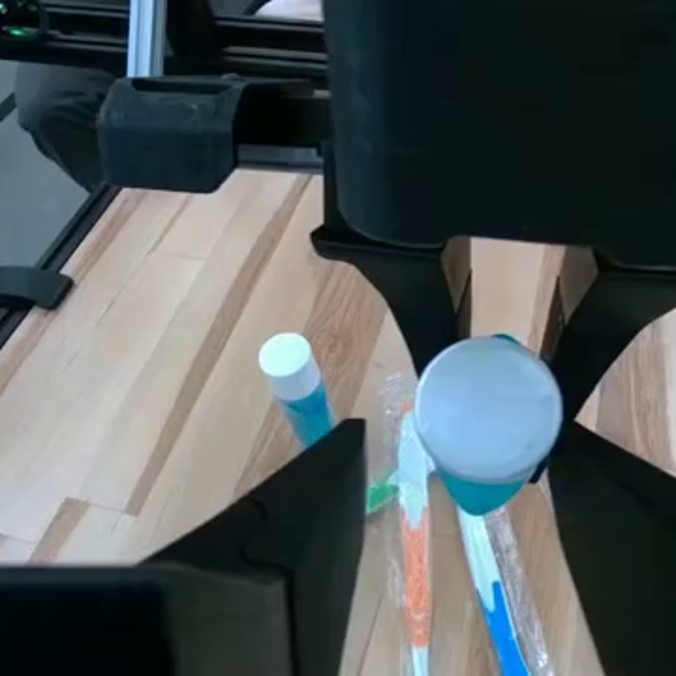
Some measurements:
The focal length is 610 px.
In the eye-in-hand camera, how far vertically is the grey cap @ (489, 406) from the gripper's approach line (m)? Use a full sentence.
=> In the end effector frame, the vertical misalignment between the approach axis and the grey cap @ (489, 406) is 0.013 metres up.
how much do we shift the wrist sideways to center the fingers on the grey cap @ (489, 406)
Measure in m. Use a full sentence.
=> The lateral offset of the grey cap @ (489, 406) from the gripper fingertips is 0.003 metres right.
